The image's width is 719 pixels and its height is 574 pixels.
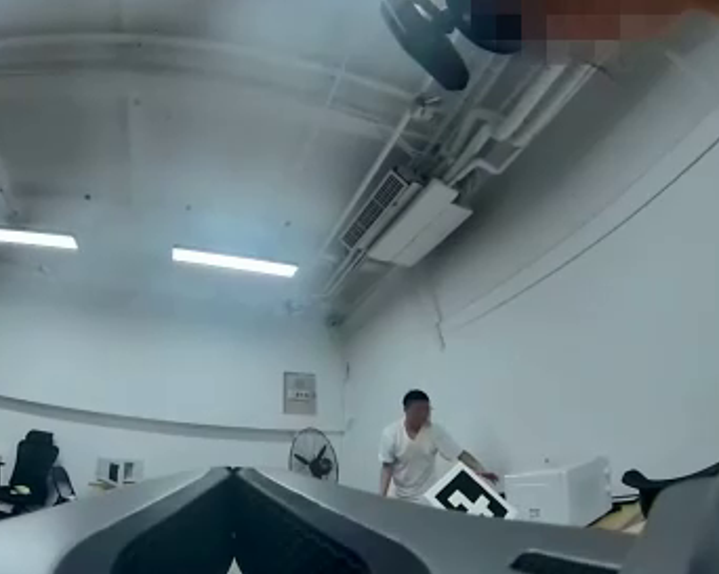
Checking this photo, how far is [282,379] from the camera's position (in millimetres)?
4050

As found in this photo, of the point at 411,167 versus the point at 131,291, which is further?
the point at 131,291

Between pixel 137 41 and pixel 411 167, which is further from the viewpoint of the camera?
pixel 411 167

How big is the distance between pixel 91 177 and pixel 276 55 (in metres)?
2.044

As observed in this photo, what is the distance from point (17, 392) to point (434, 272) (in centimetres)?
496.0

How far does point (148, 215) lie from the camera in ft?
9.020

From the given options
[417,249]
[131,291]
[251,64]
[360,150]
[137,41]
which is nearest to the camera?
[137,41]

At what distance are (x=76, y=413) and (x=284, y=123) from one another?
3866 mm

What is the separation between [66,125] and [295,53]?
1.952 m

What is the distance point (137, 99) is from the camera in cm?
182.4

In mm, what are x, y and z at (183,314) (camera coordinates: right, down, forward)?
(-2259, 347, 3679)

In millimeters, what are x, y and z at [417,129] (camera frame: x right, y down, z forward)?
(496, -1209, 2464)

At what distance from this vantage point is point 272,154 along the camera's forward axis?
2603mm

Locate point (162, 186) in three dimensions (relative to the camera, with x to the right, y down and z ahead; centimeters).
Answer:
(-178.6, -101.8, 254.2)

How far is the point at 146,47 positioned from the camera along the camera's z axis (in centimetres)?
155.5

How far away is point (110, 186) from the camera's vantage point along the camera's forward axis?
7.663 ft

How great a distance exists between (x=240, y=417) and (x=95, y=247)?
9.264ft

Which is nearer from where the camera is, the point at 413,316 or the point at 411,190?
the point at 411,190

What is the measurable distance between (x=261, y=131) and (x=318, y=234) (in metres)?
1.398

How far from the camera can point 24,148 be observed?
1.654 metres

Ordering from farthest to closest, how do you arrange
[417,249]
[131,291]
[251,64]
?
[131,291], [417,249], [251,64]

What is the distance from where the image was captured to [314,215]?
331.4 cm

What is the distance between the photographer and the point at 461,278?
3.023 m
